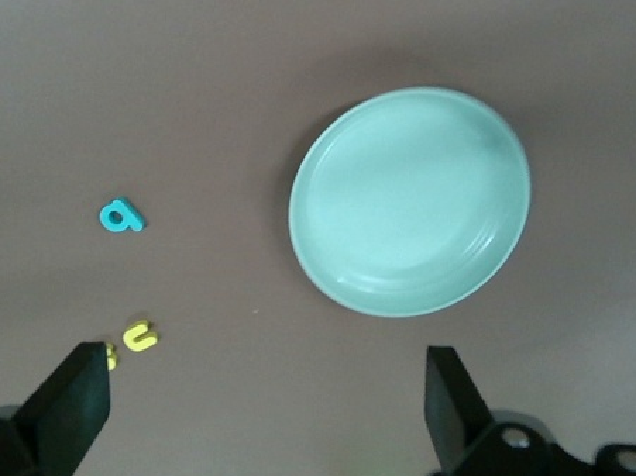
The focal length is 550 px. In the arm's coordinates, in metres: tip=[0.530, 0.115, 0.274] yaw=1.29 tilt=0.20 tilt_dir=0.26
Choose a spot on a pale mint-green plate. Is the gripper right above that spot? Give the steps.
Pale mint-green plate: at (409, 206)
Going straight down, the gripper lands at: (253, 137)
Offset right in the image: about 0.129 m
Offset up in the image: about -0.064 m
Image right, in the arm's axes = (cos(yaw), sin(yaw)) = (cos(1.29), sin(1.29)) = (0.277, 0.961)
Image up, in the arm's axes = (-sin(yaw), cos(yaw)) = (-0.961, 0.277)
Move = offset right * image right + offset up * image up = 0.129 * (0.277, 0.961) + (-0.064) * (-0.961, 0.277) = (0.097, 0.106) m
Goal = tip + move = (0.530, 0.115) + (0.097, 0.106) = (0.627, 0.221) m
Distance to move = sqrt(0.097^2 + 0.106^2) = 0.144 m
Lined up (within 0.02 m)? 0.144 >= 0.02, so no
